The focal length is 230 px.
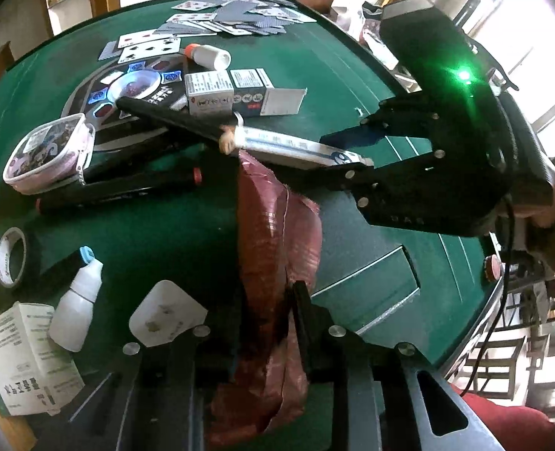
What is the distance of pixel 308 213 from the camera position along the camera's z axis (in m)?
0.14

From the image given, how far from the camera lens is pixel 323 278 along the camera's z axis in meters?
0.17

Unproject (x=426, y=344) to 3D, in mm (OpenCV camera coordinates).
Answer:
(147, 114, 171)

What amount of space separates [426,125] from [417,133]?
0.01 metres

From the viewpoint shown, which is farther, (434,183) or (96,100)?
(96,100)

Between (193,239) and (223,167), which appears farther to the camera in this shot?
(223,167)

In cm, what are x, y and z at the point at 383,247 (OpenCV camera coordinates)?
(9.5, 1.9, 19.2)

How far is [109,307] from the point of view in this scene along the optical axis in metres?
0.12

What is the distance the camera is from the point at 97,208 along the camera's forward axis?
14.0 cm

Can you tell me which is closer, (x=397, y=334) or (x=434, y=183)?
(x=434, y=183)

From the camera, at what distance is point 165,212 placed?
15.4 cm

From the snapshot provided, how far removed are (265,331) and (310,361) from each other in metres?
0.04

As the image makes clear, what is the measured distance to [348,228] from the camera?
0.19 m

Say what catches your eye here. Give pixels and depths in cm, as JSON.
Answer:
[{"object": "green table", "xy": [347, 73], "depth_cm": 28.7}, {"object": "red foil pouch", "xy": [275, 228], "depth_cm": 11.0}]

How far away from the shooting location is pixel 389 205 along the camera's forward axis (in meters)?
0.12

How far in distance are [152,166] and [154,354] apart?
146 mm

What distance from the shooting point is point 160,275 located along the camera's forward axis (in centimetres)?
13.9

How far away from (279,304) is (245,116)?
0.17m
